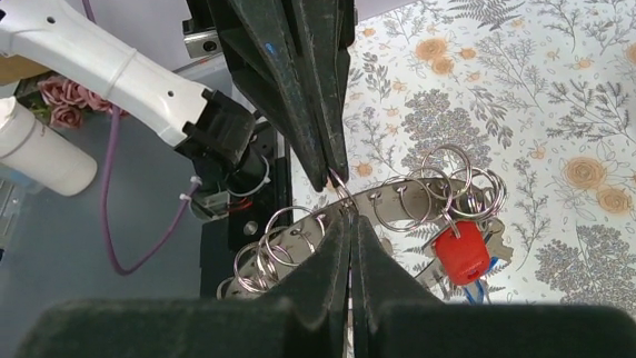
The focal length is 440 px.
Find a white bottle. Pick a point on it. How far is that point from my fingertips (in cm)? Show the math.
Where the fingertips would meet: at (352, 224), depth ≈ 14.9 cm
White bottle: at (33, 149), depth ≈ 63.4 cm
Forward = object depth − fingertip depth = 63.4 − 14.9 = 48.5 cm
Right of the fingertips ≈ -47.2 cm
Down from the fingertips ≈ -4.7 cm
Total distance = √(forward² + right² + down²) = √(48.5² + (-47.2)² + (-4.7)²) = 67.8 cm
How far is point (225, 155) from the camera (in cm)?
48.8
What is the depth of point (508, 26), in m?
0.609
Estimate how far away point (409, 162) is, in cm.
53.9
